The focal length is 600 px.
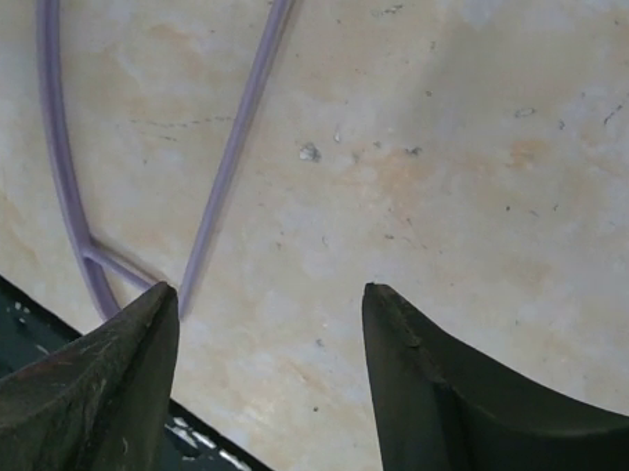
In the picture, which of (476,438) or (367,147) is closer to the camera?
(476,438)

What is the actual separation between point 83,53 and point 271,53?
96 mm

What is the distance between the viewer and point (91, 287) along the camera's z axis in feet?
1.032

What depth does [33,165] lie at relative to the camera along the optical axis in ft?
1.003

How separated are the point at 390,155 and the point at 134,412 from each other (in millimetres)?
161

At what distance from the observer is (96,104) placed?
279 mm

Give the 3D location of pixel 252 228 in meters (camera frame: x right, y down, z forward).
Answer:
(-0.029, -0.003, 0.273)

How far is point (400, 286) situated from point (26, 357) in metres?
0.237

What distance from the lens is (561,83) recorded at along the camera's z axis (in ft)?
0.684

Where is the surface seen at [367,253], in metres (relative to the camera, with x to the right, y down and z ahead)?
(0.022, 0.007, 0.257)

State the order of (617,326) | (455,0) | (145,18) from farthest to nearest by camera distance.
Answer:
(145,18) > (617,326) > (455,0)

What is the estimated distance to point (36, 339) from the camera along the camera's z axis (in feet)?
1.140

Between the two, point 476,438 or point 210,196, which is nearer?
point 476,438

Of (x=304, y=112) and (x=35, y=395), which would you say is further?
(x=304, y=112)

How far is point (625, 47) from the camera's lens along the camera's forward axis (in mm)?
199

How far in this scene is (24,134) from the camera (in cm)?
30.0

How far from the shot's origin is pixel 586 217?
22.1 cm

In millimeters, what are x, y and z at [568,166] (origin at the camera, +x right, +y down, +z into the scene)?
(91, -25, 217)

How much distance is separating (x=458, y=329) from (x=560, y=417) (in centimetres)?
18.8

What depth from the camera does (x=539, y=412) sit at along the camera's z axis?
73 millimetres

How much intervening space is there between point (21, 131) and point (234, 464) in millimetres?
209

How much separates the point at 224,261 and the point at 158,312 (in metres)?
0.162

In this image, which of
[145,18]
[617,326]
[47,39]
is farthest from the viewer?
[47,39]
